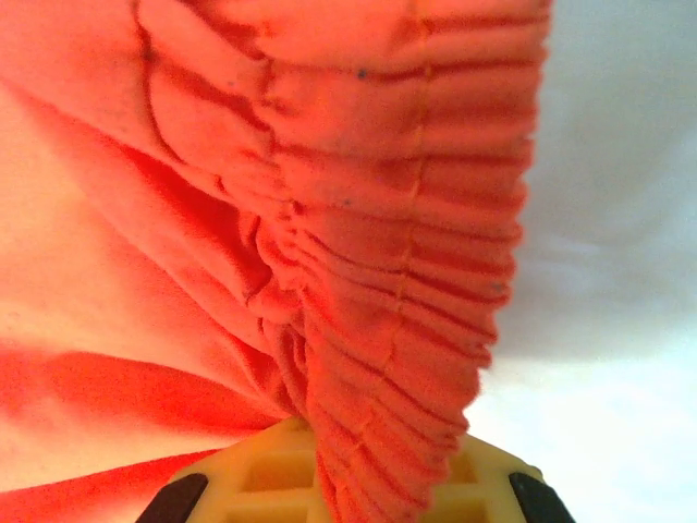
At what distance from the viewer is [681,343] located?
0.100m

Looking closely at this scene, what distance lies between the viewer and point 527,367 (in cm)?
10.8

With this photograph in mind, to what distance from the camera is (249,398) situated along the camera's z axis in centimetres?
10.6

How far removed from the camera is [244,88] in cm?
8.8

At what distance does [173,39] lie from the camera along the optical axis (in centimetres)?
9.1

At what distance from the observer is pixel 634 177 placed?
3.68 inches

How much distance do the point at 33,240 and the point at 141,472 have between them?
7.1 centimetres

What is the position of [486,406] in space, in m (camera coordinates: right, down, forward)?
(0.036, 0.037, 0.113)

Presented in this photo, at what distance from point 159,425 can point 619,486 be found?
0.400 ft

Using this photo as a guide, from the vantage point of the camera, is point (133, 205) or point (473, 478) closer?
point (473, 478)

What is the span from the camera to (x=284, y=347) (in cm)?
9.1

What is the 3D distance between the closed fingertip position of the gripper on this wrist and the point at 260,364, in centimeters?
2.5

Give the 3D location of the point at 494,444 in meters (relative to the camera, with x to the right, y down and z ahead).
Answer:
(0.039, 0.048, 0.115)

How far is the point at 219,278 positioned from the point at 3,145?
6.3 centimetres

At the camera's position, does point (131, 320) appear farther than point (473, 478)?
Yes

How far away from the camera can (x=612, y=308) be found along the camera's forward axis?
0.331ft

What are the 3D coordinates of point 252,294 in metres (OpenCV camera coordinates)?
(-0.021, 0.006, 0.094)

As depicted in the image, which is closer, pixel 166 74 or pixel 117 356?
pixel 166 74

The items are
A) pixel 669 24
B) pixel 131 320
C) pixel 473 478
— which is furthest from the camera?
pixel 131 320

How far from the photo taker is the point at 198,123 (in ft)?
0.301

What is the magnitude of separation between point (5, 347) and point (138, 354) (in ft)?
0.131

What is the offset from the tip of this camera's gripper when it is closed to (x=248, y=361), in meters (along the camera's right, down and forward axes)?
(-0.024, -0.013, 0.006)

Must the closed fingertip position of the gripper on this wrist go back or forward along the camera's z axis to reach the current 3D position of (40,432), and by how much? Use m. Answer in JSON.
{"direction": "forward", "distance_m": 0.025}

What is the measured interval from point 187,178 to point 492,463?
3.26 inches

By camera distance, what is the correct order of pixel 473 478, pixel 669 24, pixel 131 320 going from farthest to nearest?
pixel 131 320 → pixel 669 24 → pixel 473 478

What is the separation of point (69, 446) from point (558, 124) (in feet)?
0.496

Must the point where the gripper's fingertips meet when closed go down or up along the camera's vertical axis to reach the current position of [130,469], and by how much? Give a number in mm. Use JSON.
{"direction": "down", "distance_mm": 24}
